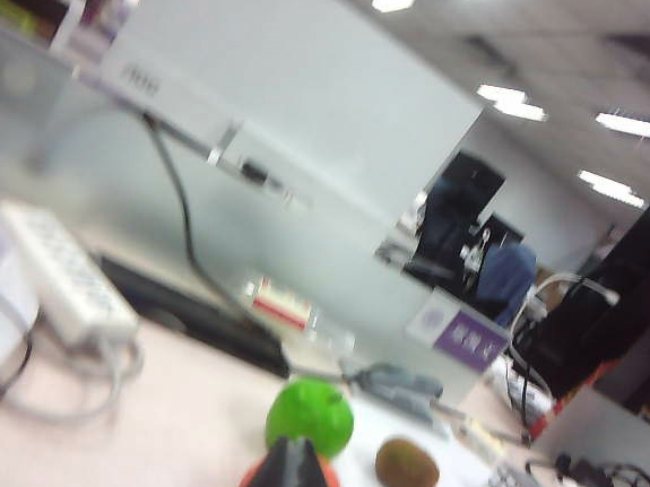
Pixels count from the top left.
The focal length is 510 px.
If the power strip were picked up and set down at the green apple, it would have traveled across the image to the right.
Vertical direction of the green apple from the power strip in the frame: down
